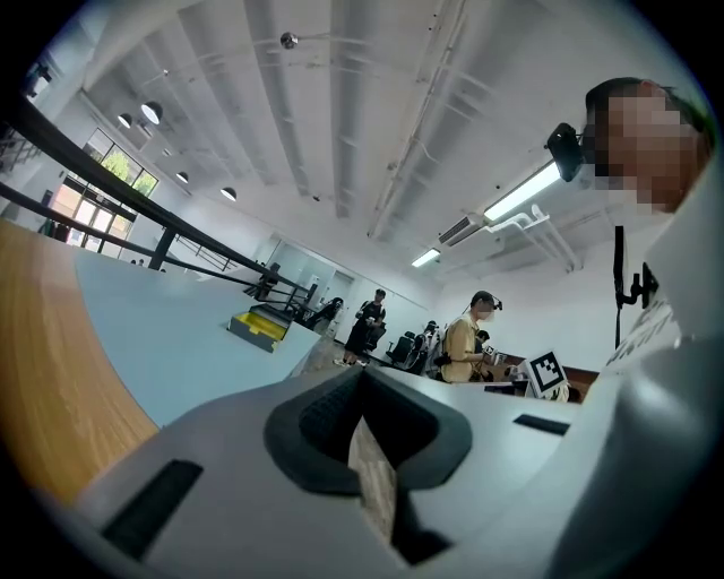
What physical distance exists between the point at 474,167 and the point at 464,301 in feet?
10.045

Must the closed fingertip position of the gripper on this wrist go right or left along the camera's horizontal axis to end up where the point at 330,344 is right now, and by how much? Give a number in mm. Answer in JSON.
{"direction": "left", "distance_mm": 770}

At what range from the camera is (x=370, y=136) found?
2229 mm

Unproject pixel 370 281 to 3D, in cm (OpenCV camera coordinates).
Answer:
(24.2, -20.7, 517.0)

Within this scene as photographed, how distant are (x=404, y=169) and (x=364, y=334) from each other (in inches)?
109.46

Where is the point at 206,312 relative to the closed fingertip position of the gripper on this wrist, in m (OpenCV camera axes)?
(-0.637, 0.047, 0.436)

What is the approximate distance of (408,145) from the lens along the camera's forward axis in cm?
187.3

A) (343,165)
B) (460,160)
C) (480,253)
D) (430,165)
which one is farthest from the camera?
(343,165)

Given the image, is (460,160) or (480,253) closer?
(460,160)

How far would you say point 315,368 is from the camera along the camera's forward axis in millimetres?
2310

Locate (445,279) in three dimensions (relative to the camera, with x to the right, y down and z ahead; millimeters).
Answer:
(2599, -250, 5072)

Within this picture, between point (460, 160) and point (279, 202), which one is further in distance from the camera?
point (279, 202)

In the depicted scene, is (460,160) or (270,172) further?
(270,172)

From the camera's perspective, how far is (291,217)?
16.351 ft

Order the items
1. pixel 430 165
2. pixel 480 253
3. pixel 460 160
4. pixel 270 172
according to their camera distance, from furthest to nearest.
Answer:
pixel 270 172
pixel 480 253
pixel 430 165
pixel 460 160

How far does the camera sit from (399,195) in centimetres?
294.9

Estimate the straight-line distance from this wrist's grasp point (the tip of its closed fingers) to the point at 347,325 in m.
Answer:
4.945

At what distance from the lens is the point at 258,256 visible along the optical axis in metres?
4.816

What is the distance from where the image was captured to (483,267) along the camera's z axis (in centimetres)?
347.0

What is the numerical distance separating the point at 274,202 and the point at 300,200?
0.868 meters

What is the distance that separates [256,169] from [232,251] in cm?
450.9

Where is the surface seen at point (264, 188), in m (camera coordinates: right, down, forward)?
(-3.282, -3.332, 4.784)

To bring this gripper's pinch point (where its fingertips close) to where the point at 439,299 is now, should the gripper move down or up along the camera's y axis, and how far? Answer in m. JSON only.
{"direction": "down", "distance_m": 0.306}

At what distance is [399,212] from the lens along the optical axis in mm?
3606

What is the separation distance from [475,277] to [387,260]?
2559 millimetres

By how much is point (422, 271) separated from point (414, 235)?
1500 millimetres

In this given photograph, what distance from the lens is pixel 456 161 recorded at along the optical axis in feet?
6.191
